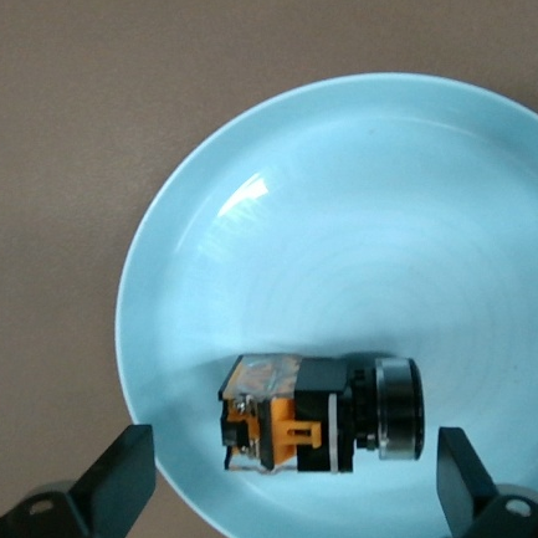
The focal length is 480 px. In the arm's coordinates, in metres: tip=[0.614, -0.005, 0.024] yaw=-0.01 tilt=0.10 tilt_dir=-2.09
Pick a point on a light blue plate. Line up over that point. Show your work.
Light blue plate: at (423, 218)
Spot straight below the gripper: (295, 453)
Gap right in the picture ≈ 0.044 m
Gap up in the picture ≈ 0.077 m
Picture right, in the arm's axes = (cos(yaw), sin(yaw)) = (cos(-0.01), sin(-0.01)) = (1.000, -0.010)
Picture up, in the arm's axes = (-sin(yaw), cos(yaw)) = (0.010, 1.000)
Move = gap right × picture right + gap up × picture up = 0.044 × (1.000, -0.010) + 0.077 × (0.010, 1.000) = (0.045, 0.077) m
Goal = tip + move = (0.614, -0.005) + (0.045, 0.077) = (0.659, 0.072) m
Distance to move = √(0.045² + 0.077²) = 0.089 m
Already lined up (within 0.02 m)? 0.089 ≥ 0.02, so no
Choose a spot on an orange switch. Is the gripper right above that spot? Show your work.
Orange switch: at (322, 415)
Spot straight below the gripper: (295, 453)
Gap right in the picture ≈ 0.010 m
Gap up in the picture ≈ 0.018 m
Picture right, in the arm's axes = (cos(yaw), sin(yaw)) = (cos(-0.01), sin(-0.01)) = (1.000, -0.010)
Picture up, in the arm's axes = (-sin(yaw), cos(yaw)) = (0.010, 1.000)
Move = gap right × picture right + gap up × picture up = 0.010 × (1.000, -0.010) + 0.018 × (0.010, 1.000) = (0.010, 0.018) m
Goal = tip + move = (0.614, -0.005) + (0.010, 0.018) = (0.624, 0.013) m
Distance to move = √(0.010² + 0.018²) = 0.021 m
Lined up (within 0.02 m)? 0.021 ≥ 0.02, so no
